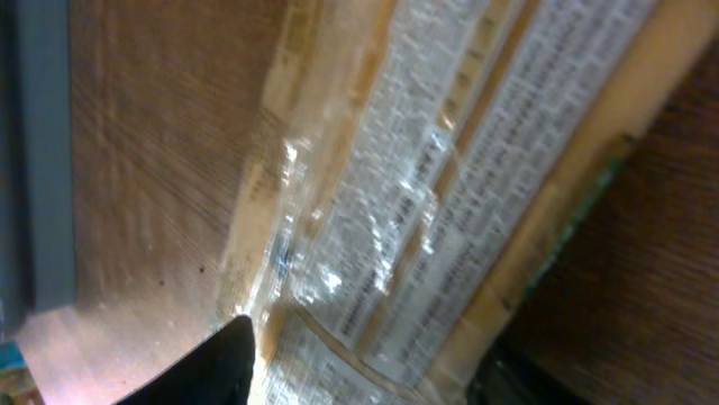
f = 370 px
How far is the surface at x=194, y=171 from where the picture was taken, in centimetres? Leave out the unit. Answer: 17.2
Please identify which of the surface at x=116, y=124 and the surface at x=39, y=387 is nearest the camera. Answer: surface at x=116, y=124
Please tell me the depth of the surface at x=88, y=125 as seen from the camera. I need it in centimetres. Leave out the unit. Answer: 24.6
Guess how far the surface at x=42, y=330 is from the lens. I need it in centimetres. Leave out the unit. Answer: 39.1
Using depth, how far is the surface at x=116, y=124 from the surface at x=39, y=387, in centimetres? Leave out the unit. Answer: 41.3
